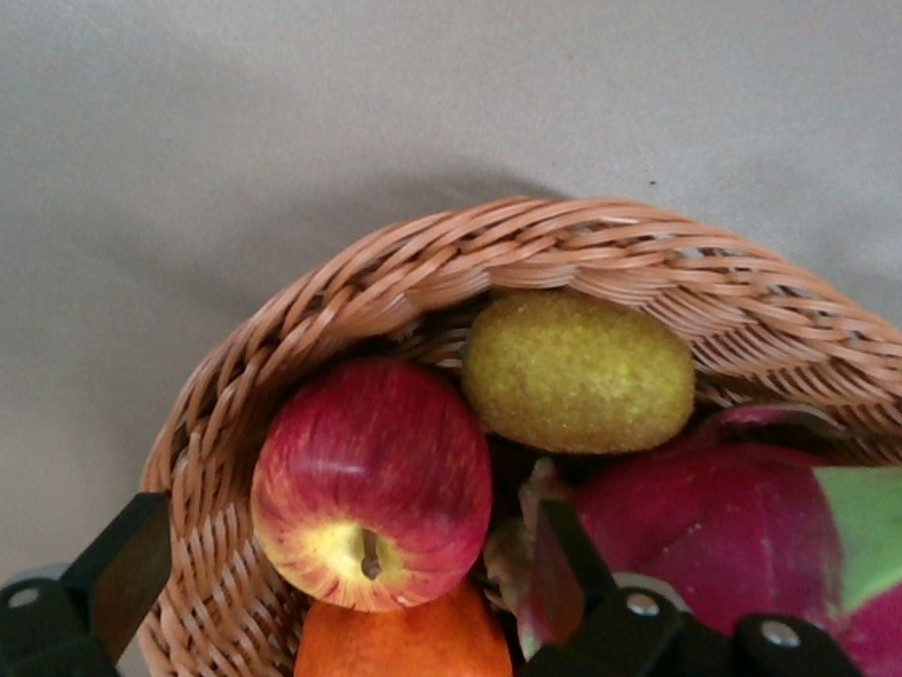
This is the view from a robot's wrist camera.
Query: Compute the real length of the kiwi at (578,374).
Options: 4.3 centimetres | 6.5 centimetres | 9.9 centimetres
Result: 6.5 centimetres
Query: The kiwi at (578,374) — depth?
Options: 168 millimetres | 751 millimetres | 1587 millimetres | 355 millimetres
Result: 168 millimetres
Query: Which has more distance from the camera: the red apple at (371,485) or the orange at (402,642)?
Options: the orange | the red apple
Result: the orange
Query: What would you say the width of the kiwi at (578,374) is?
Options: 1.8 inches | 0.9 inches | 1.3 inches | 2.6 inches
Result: 1.8 inches
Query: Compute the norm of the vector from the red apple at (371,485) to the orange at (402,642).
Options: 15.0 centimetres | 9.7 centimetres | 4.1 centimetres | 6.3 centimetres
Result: 6.3 centimetres
